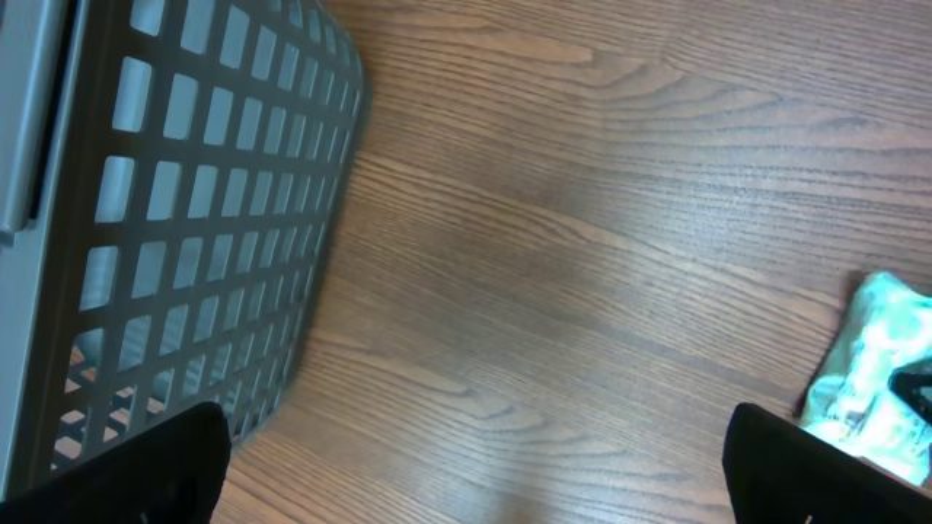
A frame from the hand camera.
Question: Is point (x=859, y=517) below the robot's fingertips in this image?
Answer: Yes.

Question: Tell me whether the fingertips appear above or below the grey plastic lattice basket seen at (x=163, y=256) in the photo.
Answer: Below.

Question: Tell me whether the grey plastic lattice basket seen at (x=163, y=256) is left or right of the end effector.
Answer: Left.

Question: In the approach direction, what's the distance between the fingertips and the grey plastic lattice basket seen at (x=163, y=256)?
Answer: 12.2cm.

